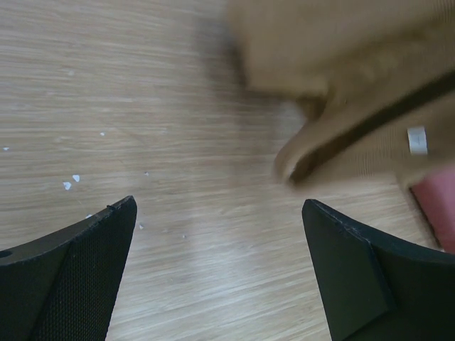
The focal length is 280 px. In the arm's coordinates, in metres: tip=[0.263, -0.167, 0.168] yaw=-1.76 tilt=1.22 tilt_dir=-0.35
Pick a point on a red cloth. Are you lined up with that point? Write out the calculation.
Red cloth: at (435, 192)
Where the gripper would land if lowered vertically: (161, 232)
Error right in the image ≈ 0.414 m
Error up in the image ≈ 0.071 m
Image right, in the arm's axes = (cos(yaw), sin(yaw)) = (cos(-1.76), sin(-1.76)) = (-0.188, -0.982)
Image up, in the arm's axes = (-sin(yaw), cos(yaw)) = (0.982, -0.188)
Move = error right × image right + error up × image up = 0.414 × (-0.188, -0.982) + 0.071 × (0.982, -0.188) = (-0.008, -0.420) m
Goal = tip + move = (0.263, -0.167) + (-0.008, -0.420) = (0.255, -0.587) m
Length of the move = √((-0.008)² + (-0.420)²) = 0.420 m
Lined up (within 0.02 m)? 0.420 ≥ 0.02, so no
